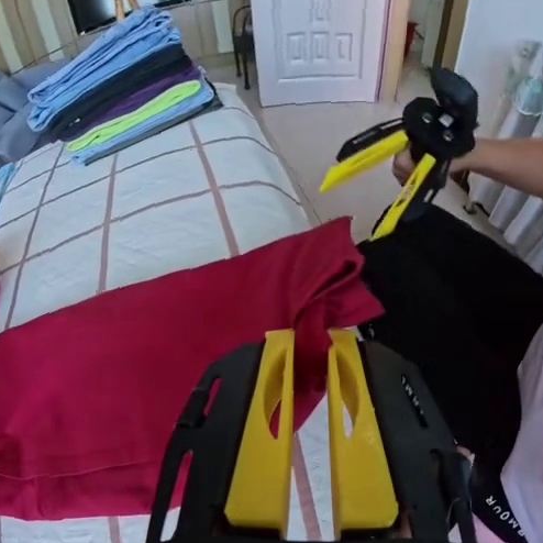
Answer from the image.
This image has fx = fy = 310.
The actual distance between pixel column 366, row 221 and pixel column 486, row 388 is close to 1.113 metres.
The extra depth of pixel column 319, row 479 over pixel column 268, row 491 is 0.169 metres.
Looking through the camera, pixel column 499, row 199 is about 1.024 metres away.
